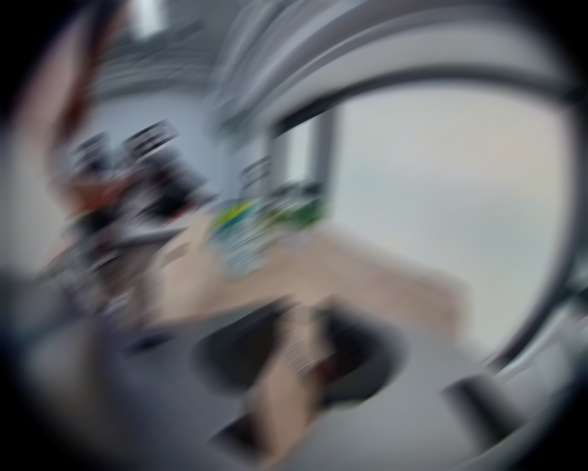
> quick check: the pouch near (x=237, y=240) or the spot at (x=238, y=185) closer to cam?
Between the pouch near (x=237, y=240) and the spot at (x=238, y=185), the one that comes first in depth is the pouch near (x=237, y=240).
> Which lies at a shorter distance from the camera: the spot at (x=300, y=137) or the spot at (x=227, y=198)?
Of the spot at (x=300, y=137) and the spot at (x=227, y=198), the one in front from the camera's view is the spot at (x=300, y=137).
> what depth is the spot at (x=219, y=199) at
The camera is separated from the spot at (x=219, y=199) by 93 in.
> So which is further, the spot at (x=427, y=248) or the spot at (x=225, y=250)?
Between the spot at (x=427, y=248) and the spot at (x=225, y=250), the one lying at greater depth is the spot at (x=427, y=248).
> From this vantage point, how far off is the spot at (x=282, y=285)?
The camera is separated from the spot at (x=282, y=285) by 13 in.
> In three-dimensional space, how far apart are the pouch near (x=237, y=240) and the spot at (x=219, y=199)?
Taking depth into account, the pouch near (x=237, y=240) and the spot at (x=219, y=199) are 102 in apart.
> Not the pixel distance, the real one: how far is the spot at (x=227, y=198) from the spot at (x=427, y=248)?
The spot at (x=227, y=198) and the spot at (x=427, y=248) sit about 107 in from each other.
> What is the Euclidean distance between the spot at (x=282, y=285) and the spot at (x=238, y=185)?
The distance of the spot at (x=282, y=285) from the spot at (x=238, y=185) is about 94 in.
